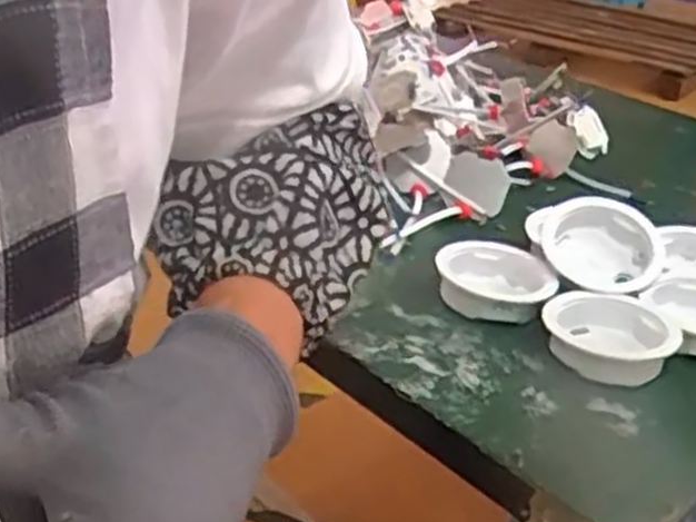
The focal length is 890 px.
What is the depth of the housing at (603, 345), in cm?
51.2
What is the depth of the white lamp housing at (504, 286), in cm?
55.1
